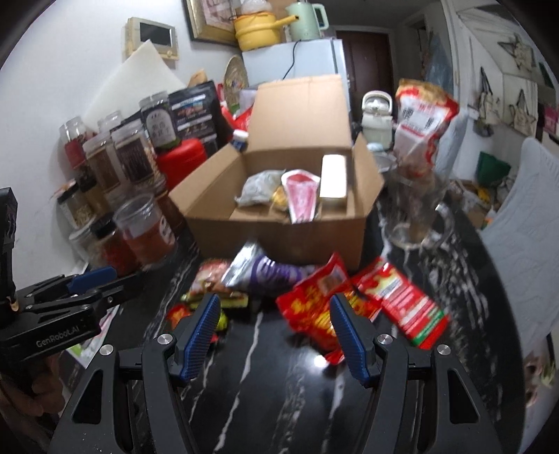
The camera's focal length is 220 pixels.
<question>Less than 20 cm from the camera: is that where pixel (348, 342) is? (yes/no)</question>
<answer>yes</answer>
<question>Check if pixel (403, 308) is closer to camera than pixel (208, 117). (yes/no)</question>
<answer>yes</answer>
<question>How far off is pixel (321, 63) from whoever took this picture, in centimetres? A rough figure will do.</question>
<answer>77</answer>
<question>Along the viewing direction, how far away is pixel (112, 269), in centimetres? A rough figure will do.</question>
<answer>17</answer>
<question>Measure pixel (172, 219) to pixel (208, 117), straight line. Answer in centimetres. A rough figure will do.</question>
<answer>24</answer>
